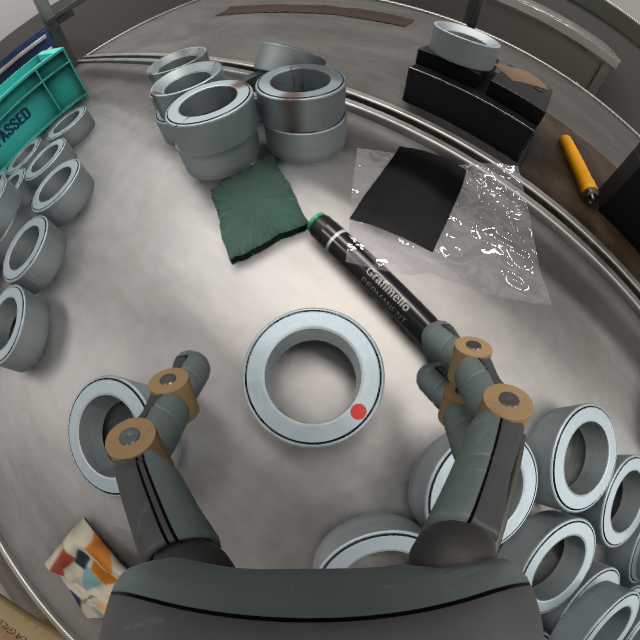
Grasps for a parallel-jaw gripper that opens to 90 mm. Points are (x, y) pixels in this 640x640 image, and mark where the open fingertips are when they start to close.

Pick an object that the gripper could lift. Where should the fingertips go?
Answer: [[233, 399], [395, 363]]

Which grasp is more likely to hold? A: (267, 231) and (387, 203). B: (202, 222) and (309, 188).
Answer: B

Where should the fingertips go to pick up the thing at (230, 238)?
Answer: [[198, 224], [313, 189]]

